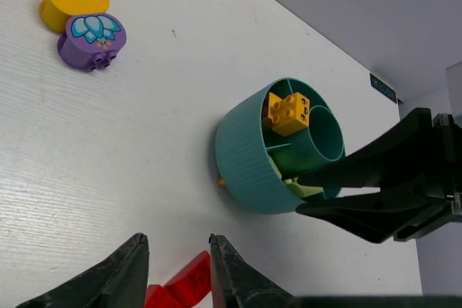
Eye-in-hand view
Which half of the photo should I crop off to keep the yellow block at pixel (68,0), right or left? right
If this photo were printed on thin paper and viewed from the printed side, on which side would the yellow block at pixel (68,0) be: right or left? left
